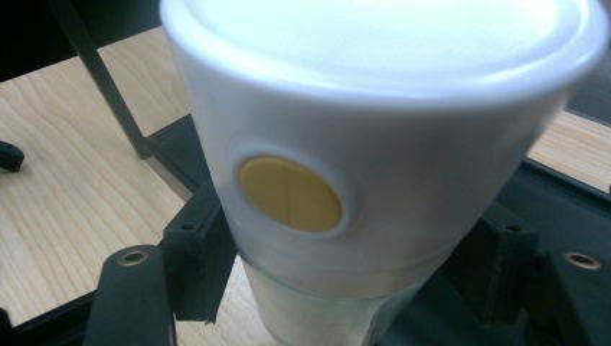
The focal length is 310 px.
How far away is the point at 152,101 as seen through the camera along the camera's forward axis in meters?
0.327

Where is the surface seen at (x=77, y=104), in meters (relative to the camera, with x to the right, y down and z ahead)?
(-0.248, -0.074, 0.338)

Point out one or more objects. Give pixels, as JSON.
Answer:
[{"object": "white-capped jar", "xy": [346, 179]}]

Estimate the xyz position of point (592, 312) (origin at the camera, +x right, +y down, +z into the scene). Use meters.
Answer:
(0.046, 0.022, 0.050)

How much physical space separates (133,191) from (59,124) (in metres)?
0.142

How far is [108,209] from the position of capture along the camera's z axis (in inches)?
9.42

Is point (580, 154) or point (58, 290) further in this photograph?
point (580, 154)

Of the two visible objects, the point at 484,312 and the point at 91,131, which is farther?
the point at 91,131

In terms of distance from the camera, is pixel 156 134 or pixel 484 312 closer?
pixel 484 312

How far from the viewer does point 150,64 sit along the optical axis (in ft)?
1.234

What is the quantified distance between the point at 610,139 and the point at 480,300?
1.072 ft

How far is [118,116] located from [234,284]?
0.514ft

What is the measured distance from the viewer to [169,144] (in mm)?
259

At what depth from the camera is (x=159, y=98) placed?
1.079 feet

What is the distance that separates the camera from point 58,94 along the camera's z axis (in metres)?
0.353

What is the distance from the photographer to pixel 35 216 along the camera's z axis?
23.6 centimetres

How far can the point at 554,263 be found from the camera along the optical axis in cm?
6.1
